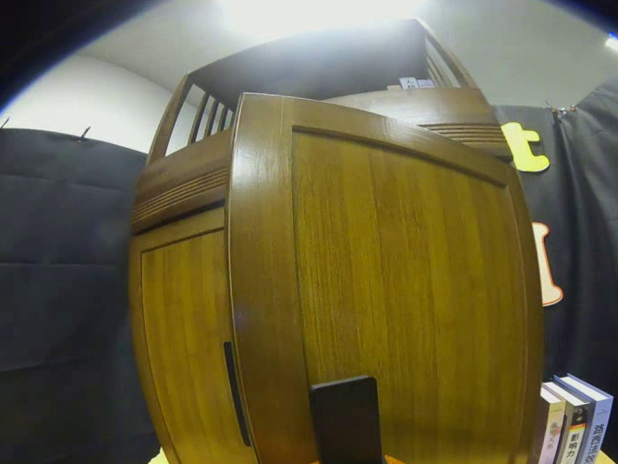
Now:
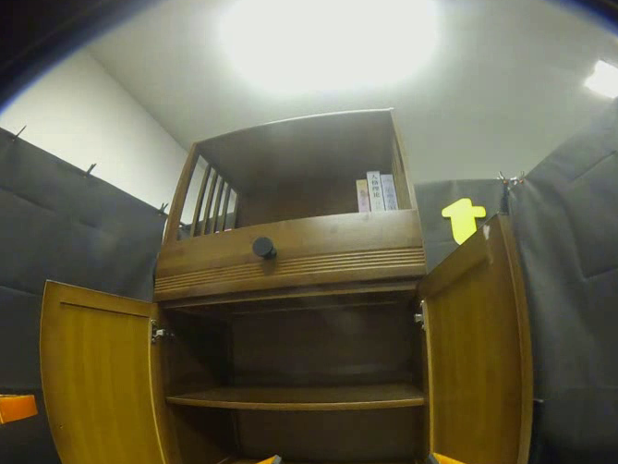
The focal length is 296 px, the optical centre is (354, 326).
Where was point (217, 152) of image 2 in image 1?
[214, 77]
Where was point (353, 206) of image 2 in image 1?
hidden
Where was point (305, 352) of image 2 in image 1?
hidden
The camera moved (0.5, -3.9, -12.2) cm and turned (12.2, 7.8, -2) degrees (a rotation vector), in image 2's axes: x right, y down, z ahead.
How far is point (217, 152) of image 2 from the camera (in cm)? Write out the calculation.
Same point in image 1: (214, 77)
Lens distortion: too large to triangulate
Depth by eye ~ 57.9 cm
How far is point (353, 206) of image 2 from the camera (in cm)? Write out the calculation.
Same point in image 1: hidden, so can't triangulate
Depth by eye ~ 77.6 cm
